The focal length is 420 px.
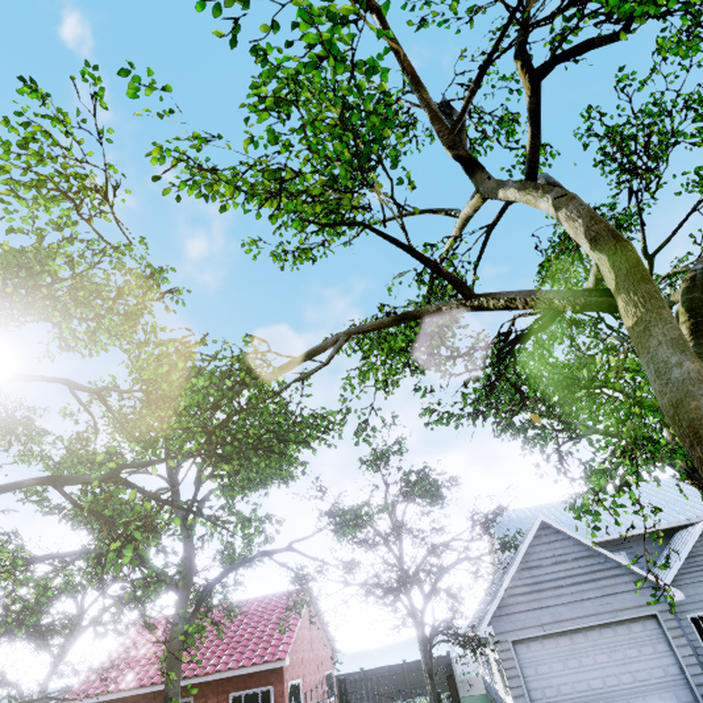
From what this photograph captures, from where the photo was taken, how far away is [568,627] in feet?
48.1

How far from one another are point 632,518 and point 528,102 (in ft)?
83.6

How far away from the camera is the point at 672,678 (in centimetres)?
1358

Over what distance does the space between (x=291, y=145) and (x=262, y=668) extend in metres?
21.2

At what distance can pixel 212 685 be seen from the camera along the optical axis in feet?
61.7

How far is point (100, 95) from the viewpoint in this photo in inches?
264

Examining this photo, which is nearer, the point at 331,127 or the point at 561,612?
the point at 331,127

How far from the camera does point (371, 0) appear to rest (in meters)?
7.20

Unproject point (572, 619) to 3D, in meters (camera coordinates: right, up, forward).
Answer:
(7.72, -9.35, 14.78)

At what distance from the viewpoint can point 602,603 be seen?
14874 mm

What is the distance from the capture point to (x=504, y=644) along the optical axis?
14741 millimetres

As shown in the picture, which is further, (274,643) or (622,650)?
(274,643)

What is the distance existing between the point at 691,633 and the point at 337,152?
2399 cm

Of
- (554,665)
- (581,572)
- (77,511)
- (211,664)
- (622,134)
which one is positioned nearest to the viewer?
(622,134)

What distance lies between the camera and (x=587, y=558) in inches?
618

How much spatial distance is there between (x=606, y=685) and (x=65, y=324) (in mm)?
18915

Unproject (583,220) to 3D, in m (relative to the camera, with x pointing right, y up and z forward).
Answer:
(2.77, 1.57, 5.01)

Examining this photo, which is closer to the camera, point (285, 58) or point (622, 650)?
point (285, 58)

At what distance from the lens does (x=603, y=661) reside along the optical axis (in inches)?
556

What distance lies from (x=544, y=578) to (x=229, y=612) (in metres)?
12.8

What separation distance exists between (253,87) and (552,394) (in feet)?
47.5

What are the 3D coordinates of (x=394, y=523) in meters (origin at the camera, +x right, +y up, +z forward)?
(3.06, -12.17, 30.03)

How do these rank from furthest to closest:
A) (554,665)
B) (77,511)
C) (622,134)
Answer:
(554,665) > (77,511) > (622,134)
